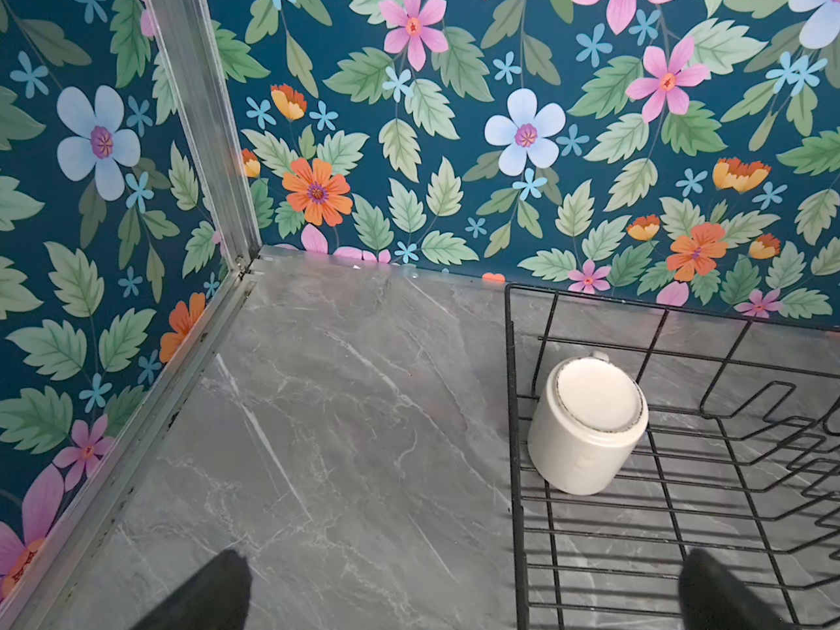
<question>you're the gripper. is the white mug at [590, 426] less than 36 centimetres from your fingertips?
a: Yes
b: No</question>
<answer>a: Yes</answer>
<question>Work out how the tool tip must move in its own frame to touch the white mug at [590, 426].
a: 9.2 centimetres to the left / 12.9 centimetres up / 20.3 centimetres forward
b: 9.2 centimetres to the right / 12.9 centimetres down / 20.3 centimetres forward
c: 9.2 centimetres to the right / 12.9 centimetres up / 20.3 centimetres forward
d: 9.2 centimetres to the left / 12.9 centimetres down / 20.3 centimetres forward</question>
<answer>b: 9.2 centimetres to the right / 12.9 centimetres down / 20.3 centimetres forward</answer>
